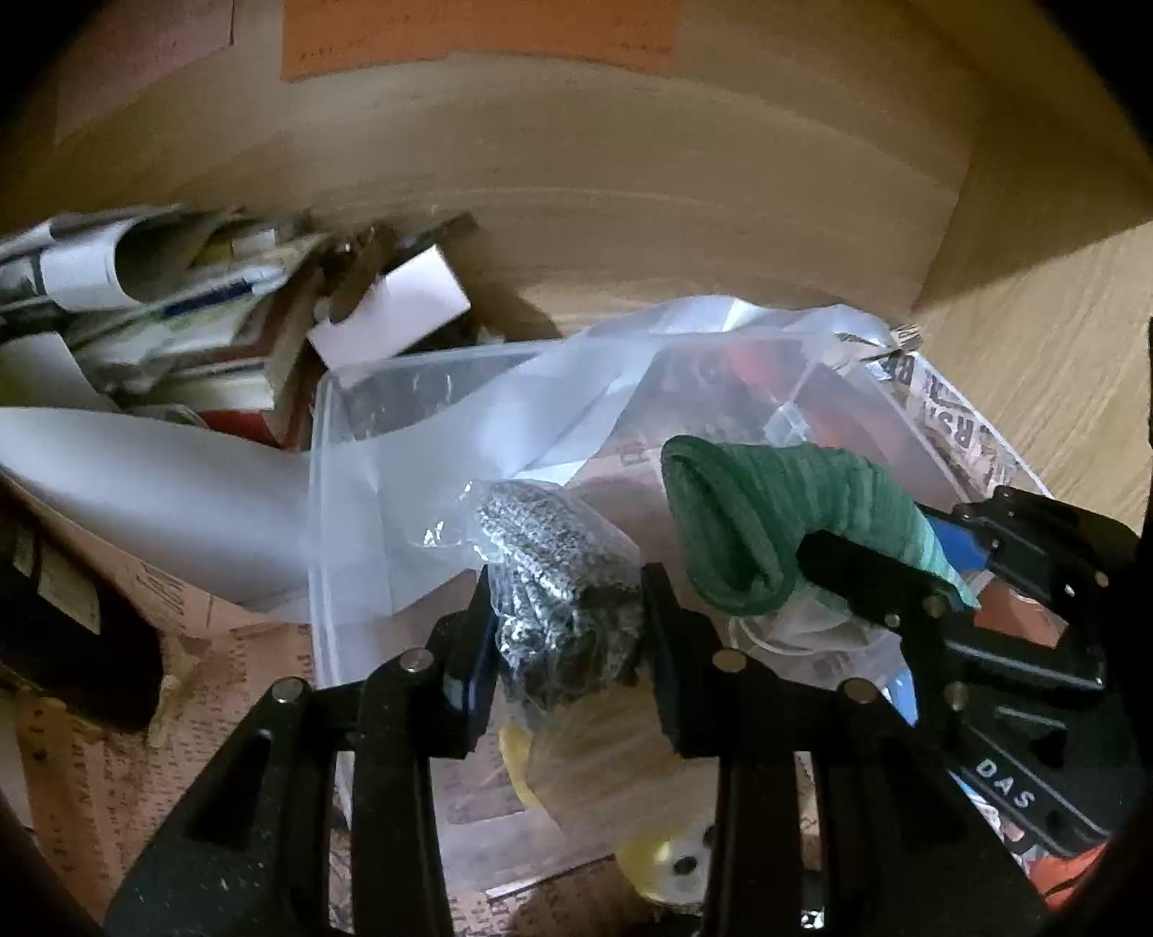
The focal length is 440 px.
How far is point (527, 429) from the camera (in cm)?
21.1
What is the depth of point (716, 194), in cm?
23.1
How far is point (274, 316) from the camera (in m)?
0.137
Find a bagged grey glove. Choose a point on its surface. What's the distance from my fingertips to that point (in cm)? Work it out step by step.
Where the fingertips would meet: at (576, 582), depth ≈ 13.1 cm
Bagged grey glove: at (559, 577), depth ≈ 9.3 cm
Ahead = object depth - fingertip depth = 9.3 - 13.1 = -3.8 cm
Right of the fingertips ≈ -0.4 cm
Down from the fingertips ≈ -1.1 cm
Total distance = √(ahead² + right² + down²) = √((-3.8)² + (-0.4)² + (-1.1)²) = 4.0 cm
